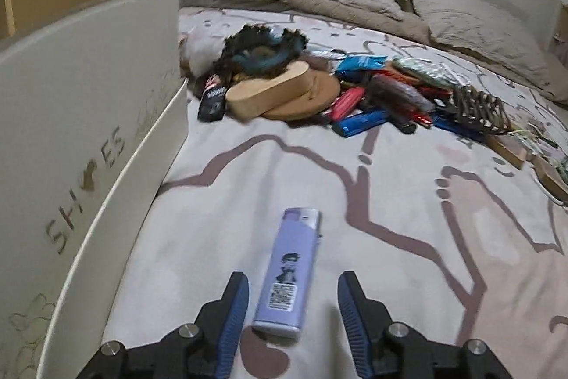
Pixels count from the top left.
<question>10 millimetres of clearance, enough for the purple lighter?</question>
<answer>no</answer>
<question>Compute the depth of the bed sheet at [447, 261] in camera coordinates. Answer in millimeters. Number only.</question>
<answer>159</answer>
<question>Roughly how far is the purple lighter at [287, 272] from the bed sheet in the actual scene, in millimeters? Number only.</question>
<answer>112</answer>
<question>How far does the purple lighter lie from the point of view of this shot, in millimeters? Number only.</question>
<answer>127</answer>
